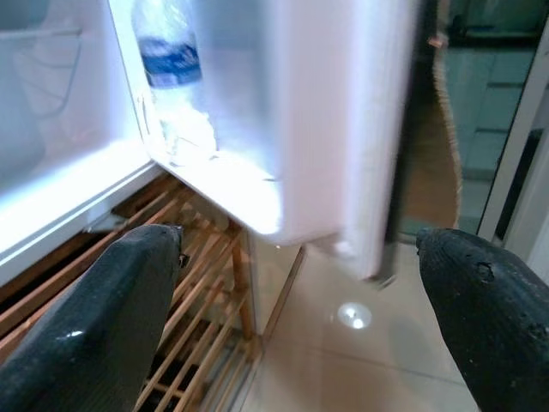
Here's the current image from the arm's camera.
1. Camera distance of the point at (x=246, y=288)? Roughly is fine.
Around 84 cm
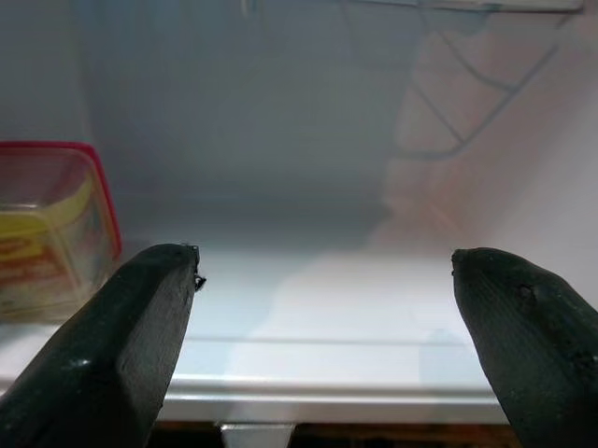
2. Camera distance of the point at (x=464, y=287)? Roughly is fine.
Around 9 cm
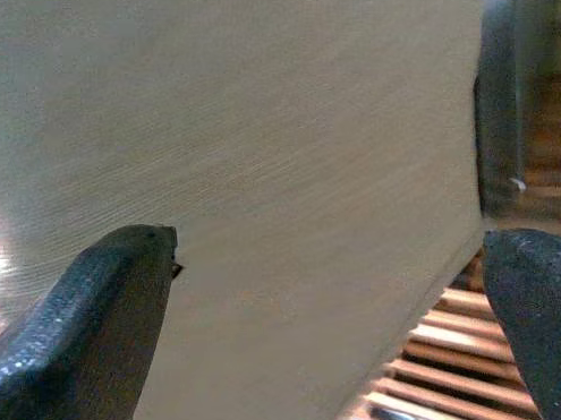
3. Camera distance of the point at (x=125, y=298)? Roughly is fine.
Around 7 cm
